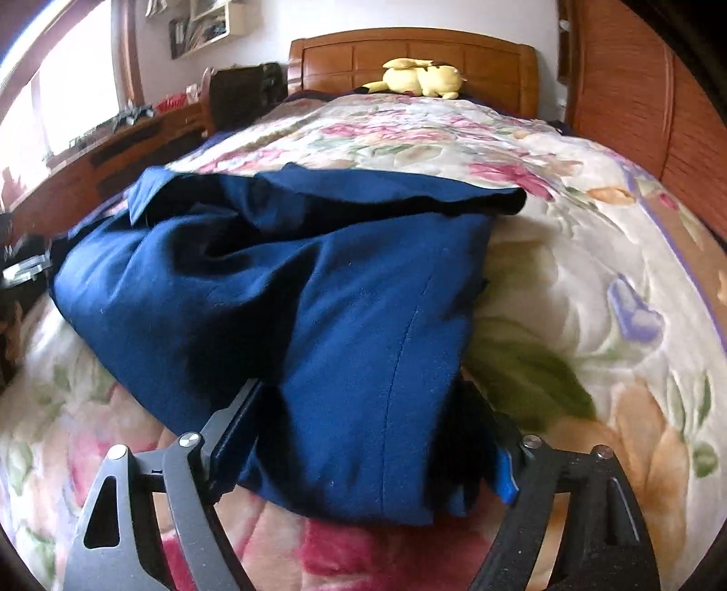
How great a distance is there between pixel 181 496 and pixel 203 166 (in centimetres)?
72.6

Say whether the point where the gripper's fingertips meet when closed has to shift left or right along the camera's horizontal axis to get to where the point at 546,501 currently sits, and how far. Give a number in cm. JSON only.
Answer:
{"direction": "right", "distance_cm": 4.1}

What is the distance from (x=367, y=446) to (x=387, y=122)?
36.87 inches

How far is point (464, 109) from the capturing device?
0.930 metres

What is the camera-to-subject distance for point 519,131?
0.646m

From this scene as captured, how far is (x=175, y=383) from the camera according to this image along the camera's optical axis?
109mm

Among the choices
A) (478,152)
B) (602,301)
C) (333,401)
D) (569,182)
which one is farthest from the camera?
(478,152)

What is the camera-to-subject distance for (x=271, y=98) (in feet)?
4.044

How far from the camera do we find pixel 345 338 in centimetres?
10.4

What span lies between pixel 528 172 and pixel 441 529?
0.495 m

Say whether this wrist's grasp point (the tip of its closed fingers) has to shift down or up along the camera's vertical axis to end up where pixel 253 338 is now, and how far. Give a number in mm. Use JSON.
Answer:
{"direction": "up", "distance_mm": 26}

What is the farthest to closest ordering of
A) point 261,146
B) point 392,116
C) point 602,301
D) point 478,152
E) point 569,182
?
point 392,116 → point 261,146 → point 478,152 → point 569,182 → point 602,301

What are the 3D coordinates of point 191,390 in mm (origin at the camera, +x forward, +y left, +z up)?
(108, 76, -34)

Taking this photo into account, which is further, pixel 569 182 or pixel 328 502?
pixel 569 182

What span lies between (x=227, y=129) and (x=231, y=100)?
0.194 metres

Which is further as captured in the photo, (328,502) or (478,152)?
(478,152)

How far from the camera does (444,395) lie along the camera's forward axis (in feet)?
0.272

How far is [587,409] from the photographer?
4.38 inches

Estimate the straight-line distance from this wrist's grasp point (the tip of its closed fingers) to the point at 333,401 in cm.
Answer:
3.7

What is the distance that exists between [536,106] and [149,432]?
1.880m

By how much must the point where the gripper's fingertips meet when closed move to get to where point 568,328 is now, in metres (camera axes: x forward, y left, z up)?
(0.015, -0.128, 0.027)

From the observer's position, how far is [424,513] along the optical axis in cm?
7.3

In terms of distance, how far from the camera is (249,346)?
0.376 ft

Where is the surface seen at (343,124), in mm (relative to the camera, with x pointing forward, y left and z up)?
(764, 55, 602)

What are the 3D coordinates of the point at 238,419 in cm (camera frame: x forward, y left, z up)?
(8.1, 3.9, -3.4)

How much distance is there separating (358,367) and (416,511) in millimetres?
52

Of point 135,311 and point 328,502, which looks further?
point 135,311
